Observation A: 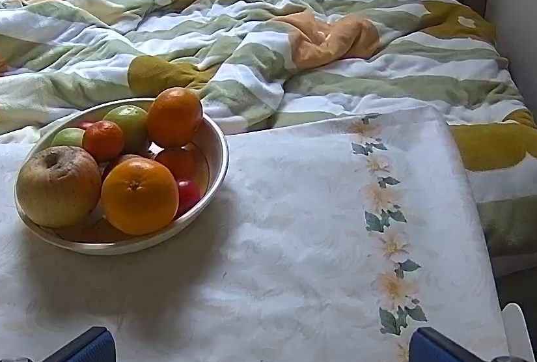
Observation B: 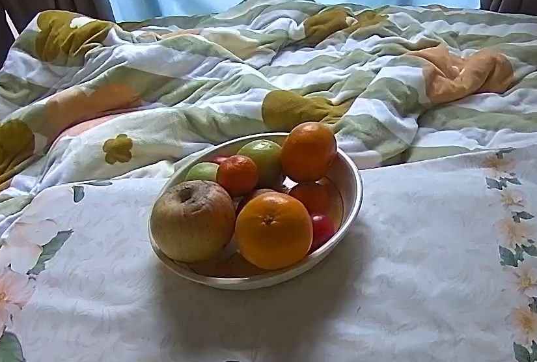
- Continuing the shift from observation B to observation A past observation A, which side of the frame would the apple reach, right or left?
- left
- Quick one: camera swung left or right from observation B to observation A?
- right
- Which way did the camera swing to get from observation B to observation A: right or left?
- right
